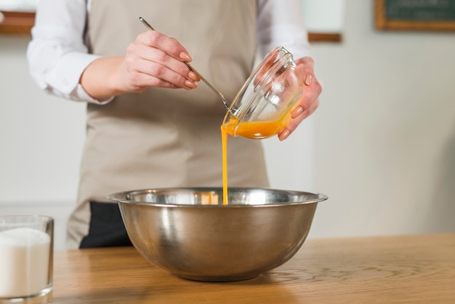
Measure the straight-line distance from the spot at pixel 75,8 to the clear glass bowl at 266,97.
It's about 0.53 meters.

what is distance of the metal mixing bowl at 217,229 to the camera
Looks like 0.95 meters.

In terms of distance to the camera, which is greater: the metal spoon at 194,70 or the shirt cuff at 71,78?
That's the shirt cuff.

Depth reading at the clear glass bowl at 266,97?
Estimated at 1.05 meters.

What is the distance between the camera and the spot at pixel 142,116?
That's 1.43 meters.

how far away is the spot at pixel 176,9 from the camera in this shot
Looks like 1.44 meters.

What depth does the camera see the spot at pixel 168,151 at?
It's 1.42 meters away.

